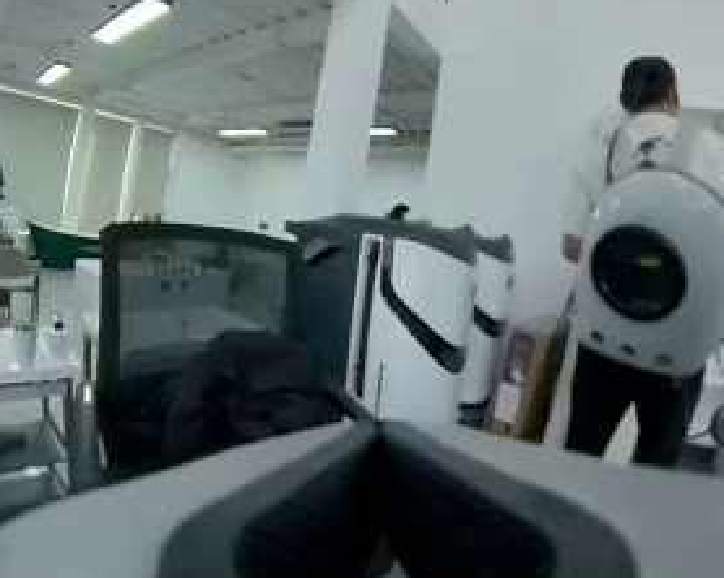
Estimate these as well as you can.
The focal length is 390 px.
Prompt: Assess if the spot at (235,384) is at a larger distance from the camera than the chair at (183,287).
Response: no

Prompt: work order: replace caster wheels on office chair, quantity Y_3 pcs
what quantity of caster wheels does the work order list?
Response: the work order lists Y_3 pcs.

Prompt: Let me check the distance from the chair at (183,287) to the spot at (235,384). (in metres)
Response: 0.32 meters

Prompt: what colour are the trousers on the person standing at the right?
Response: they're black.

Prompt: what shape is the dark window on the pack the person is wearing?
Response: round, like a circle

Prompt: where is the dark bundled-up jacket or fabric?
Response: on the black mesh-backed chair

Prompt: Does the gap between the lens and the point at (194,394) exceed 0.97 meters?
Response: no

